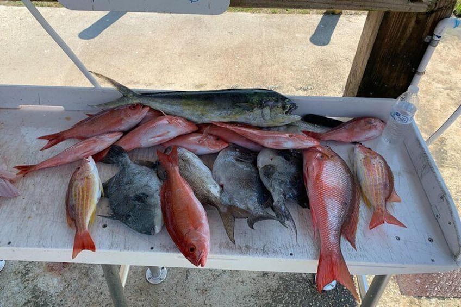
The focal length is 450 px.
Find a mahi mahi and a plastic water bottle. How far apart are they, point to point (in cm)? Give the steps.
Mahi mahi: pixel (213, 104), depth: about 134.5 cm
Plastic water bottle: pixel (401, 116), depth: about 130.1 cm
Gap across the image: about 54.8 cm
Depth gap = 134.5 - 130.1 = 4.4 cm
Distance = sqrt(gap across the image^2 + depth gap^2) = sqrt(54.8^2 + 4.4^2) = 55.0 cm
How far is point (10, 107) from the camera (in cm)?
147.3
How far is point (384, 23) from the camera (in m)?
1.294
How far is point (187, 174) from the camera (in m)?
1.212
